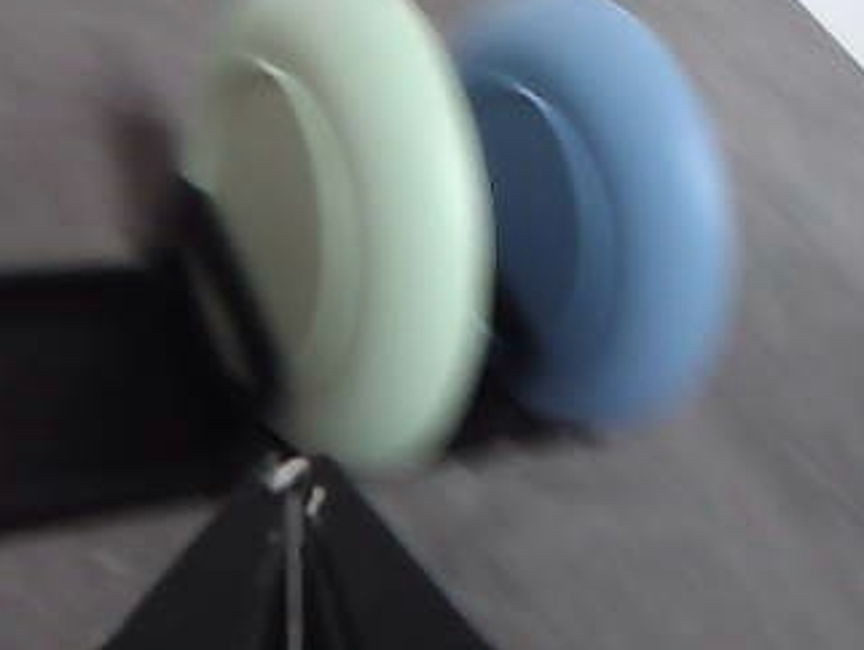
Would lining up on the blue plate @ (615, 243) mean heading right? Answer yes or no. Yes.
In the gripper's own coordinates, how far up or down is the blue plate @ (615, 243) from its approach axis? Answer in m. Down 0.100 m.
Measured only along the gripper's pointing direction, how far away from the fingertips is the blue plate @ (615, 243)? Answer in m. About 0.313 m.
